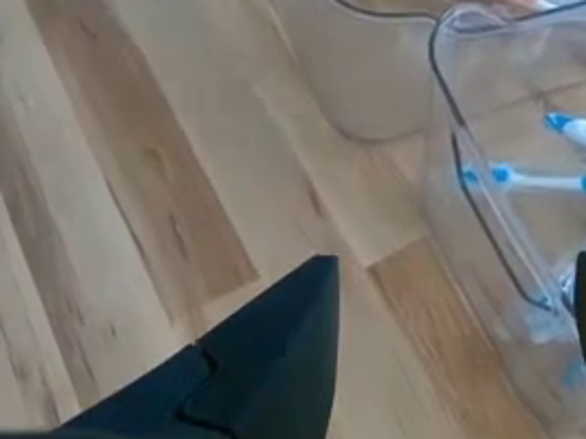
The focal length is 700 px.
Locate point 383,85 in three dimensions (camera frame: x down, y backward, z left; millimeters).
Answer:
(-74, -377, -50)

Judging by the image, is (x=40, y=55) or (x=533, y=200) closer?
(x=533, y=200)

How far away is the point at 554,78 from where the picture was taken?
1.236ft

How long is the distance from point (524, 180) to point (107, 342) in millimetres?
201

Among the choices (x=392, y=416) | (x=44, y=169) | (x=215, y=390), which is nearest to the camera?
(x=215, y=390)

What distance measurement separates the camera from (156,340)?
0.312 meters

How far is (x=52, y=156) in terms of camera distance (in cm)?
36.0

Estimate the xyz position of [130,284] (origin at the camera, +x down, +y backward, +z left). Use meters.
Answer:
(0.028, -0.325, 0.069)

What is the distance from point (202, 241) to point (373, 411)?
0.110 m

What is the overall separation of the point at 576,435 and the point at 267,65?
240 mm

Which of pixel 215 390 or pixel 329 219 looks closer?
pixel 215 390

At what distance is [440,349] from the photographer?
0.992ft

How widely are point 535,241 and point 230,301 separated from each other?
145mm

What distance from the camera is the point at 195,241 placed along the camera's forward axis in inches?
13.20

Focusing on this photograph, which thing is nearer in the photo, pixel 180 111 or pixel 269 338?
pixel 269 338

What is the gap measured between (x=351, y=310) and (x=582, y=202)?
0.426 ft

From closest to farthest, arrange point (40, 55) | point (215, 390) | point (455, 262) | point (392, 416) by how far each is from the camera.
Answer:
point (215, 390), point (392, 416), point (455, 262), point (40, 55)

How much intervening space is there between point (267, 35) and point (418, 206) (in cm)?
13.5

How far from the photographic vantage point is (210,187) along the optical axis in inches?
13.77

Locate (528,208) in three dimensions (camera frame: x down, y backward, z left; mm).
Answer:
(-5, -337, -118)

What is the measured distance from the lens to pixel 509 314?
305 mm

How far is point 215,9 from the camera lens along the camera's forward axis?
15.89 inches

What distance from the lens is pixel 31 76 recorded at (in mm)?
382
